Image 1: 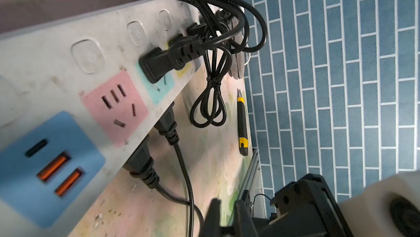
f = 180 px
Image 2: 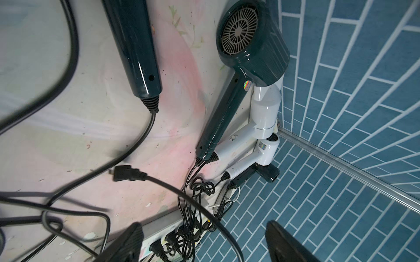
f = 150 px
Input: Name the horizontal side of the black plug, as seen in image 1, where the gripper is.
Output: Right.
